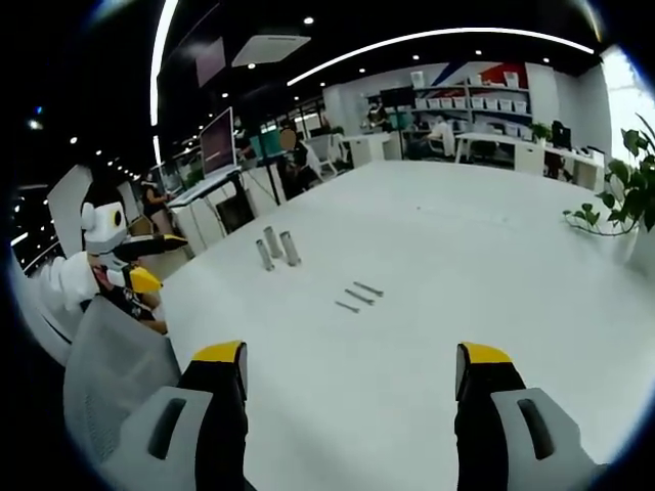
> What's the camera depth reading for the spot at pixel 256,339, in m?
~0.265 meters
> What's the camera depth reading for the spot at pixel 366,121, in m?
~4.759 meters
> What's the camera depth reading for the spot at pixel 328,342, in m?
~0.245 meters
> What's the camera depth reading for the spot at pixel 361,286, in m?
~0.318 meters
